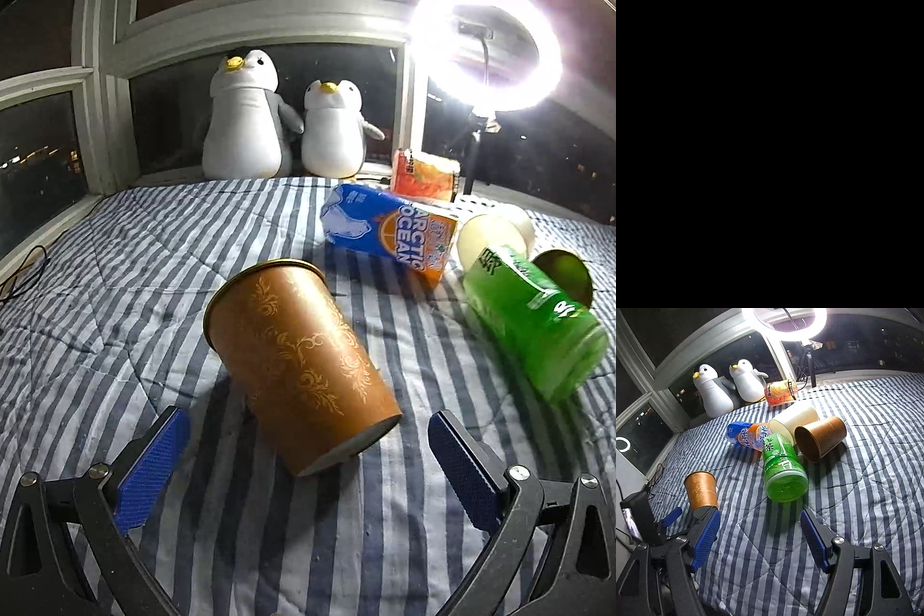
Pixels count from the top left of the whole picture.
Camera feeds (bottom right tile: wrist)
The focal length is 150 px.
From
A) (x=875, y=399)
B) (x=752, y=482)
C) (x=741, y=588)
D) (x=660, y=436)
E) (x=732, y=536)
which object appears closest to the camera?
(x=741, y=588)

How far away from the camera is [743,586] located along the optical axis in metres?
0.161

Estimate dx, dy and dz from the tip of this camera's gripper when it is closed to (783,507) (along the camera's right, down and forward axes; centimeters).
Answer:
(3.0, 3.0, 10.9)

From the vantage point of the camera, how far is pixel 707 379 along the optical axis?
0.528 meters

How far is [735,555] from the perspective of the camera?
0.201 metres

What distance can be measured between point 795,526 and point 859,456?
172mm

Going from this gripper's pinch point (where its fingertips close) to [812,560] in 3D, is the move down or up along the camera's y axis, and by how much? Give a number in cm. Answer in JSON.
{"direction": "down", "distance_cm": 8.7}

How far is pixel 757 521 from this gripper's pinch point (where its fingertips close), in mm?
122

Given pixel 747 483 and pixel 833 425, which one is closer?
pixel 833 425

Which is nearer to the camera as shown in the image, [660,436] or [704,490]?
[704,490]

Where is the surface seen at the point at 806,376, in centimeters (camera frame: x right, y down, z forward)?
(15.6, -35.3, 51.6)

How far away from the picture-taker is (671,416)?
2.505 ft

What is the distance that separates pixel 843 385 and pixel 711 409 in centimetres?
58.0

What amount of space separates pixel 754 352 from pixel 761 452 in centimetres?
51.6

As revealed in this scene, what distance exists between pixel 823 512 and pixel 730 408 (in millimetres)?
597

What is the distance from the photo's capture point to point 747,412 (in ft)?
1.814

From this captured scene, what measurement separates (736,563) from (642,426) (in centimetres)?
90.4

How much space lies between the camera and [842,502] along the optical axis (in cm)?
20.1

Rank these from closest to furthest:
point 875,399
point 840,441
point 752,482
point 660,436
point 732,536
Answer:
1. point 732,536
2. point 840,441
3. point 752,482
4. point 875,399
5. point 660,436

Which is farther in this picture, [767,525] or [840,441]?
[840,441]

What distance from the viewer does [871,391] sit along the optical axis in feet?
1.180

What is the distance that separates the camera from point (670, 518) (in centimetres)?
22.5

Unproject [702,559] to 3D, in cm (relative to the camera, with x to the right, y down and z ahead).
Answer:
(-4.0, 5.9, 6.7)

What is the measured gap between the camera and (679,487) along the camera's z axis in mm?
398

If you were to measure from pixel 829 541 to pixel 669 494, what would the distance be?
501 millimetres

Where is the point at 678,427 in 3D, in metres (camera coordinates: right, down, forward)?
(-0.606, -0.245, 0.825)

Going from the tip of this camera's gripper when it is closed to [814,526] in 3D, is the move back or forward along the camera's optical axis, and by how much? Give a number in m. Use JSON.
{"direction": "back", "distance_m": 0.041}
